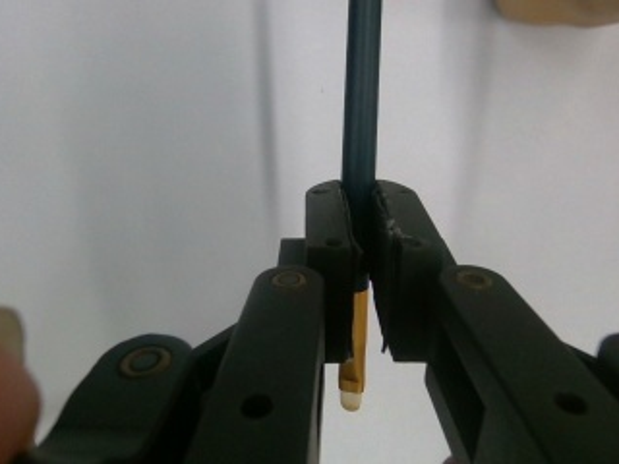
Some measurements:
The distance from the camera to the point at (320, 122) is 7.9 inches.
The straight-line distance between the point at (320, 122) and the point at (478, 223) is 3.9 inches.
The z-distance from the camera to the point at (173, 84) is 7.7 inches.
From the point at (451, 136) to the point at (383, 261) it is 5.5 inches.
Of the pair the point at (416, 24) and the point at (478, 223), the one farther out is the point at (478, 223).
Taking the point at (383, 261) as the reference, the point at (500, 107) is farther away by 4.4 inches.
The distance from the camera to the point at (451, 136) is 8.0 inches.
